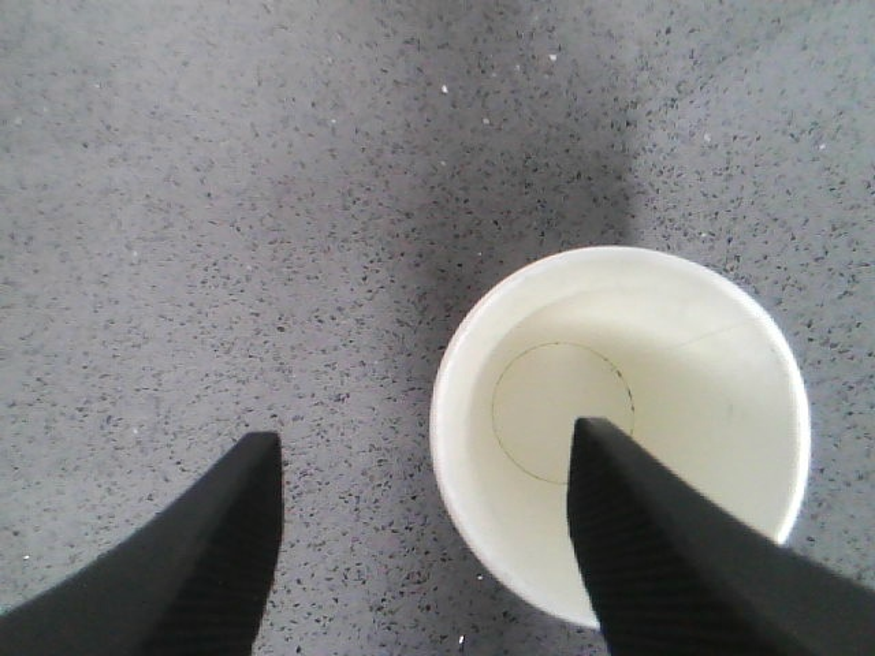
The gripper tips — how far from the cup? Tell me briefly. The gap from the gripper tips to the cup is around 127 mm.
